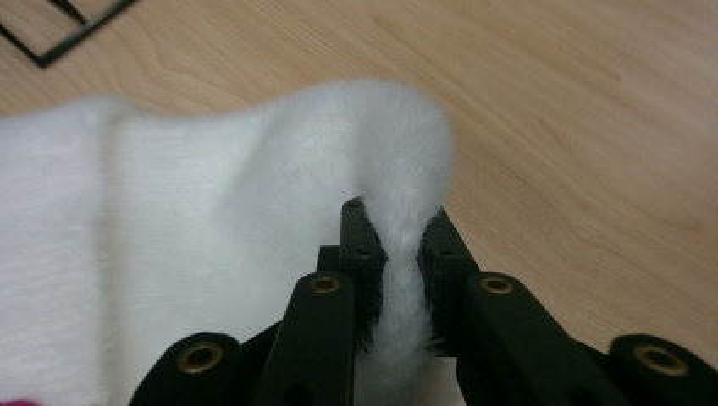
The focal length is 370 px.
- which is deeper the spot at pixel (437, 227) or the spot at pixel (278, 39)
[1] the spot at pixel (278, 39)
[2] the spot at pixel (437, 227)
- [1] the spot at pixel (278, 39)
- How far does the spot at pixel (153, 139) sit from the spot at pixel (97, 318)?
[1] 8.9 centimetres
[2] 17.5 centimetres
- [1] 8.9 centimetres
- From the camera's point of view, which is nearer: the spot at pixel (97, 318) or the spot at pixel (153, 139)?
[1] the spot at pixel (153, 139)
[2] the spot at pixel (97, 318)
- [2] the spot at pixel (97, 318)
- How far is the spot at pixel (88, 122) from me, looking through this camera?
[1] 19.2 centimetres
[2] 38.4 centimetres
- [1] 19.2 centimetres
